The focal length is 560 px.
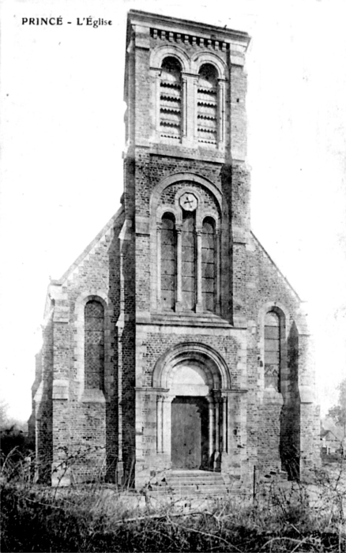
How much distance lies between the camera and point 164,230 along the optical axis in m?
18.8

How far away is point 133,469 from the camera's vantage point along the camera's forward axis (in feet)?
55.9

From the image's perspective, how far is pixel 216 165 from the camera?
1925cm

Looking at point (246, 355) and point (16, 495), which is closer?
point (16, 495)

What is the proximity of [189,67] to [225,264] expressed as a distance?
272 inches

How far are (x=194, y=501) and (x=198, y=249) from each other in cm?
789

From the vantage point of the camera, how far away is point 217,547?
9.40 meters

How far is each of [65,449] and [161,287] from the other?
8.53 meters

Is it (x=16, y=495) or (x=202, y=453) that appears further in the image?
(x=202, y=453)

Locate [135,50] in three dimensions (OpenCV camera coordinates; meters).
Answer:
(-1.25, -7.52, 18.55)

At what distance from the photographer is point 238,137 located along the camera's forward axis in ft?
63.5

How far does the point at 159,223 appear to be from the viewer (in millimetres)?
18500

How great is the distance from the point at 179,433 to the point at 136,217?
23.4 ft

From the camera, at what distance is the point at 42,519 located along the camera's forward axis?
916cm

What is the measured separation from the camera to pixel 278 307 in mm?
19828

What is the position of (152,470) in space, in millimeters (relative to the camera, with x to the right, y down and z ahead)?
(-611, 5879, 16859)

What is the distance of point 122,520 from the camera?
959 centimetres

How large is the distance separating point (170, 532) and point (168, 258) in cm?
1061

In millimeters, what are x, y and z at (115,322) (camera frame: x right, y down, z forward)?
(-1868, 1507, 18141)

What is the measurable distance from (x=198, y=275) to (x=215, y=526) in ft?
32.1
